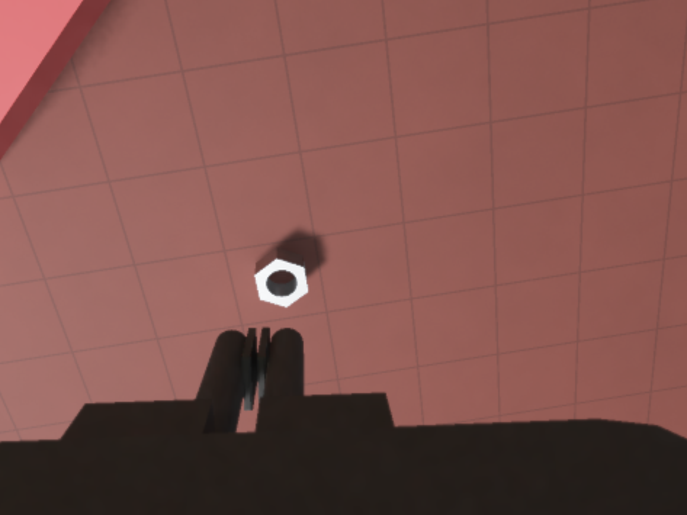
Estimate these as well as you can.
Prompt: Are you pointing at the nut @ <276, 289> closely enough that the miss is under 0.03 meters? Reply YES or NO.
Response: YES

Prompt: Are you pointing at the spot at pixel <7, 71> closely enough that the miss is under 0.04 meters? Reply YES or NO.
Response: NO

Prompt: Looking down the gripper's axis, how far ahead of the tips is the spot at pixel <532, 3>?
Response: approx. 8 centimeters

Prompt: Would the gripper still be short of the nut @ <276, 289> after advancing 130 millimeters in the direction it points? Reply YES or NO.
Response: NO

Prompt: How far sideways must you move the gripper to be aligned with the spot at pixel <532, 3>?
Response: 7 centimeters to the right

